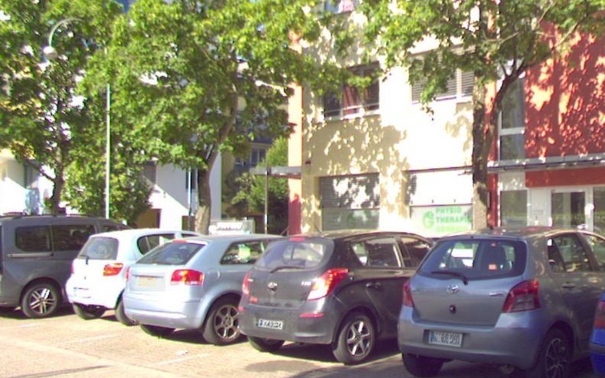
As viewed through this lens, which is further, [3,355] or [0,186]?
[0,186]

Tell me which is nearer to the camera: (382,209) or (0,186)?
(382,209)

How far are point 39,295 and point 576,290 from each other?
10636 mm

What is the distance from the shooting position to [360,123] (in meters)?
23.8

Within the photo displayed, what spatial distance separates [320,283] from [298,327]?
0.53 meters

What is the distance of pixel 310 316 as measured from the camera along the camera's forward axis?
8.26 meters

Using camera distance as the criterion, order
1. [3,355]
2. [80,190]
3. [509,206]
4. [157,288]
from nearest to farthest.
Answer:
[157,288], [3,355], [509,206], [80,190]

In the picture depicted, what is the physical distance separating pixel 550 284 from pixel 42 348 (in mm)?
7644

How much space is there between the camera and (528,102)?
18597 mm

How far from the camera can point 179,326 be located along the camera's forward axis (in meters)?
9.91

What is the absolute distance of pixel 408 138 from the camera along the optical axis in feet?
72.9

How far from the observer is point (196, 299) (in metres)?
9.91

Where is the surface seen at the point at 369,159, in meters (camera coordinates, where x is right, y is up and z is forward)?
(2.10, 0.88, 23.47)

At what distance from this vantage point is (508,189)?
19180 mm

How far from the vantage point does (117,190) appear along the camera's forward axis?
151 feet

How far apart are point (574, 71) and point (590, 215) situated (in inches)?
135

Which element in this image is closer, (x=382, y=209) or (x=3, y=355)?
(x=3, y=355)

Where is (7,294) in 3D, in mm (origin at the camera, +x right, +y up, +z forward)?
(-4966, -1756, 13658)

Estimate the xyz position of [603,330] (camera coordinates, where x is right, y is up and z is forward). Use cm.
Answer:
(235, -107, 564)

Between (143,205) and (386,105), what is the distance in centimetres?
2816

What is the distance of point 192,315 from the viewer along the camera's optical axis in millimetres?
9875

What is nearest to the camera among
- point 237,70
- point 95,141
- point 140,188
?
point 237,70

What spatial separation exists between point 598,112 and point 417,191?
639cm
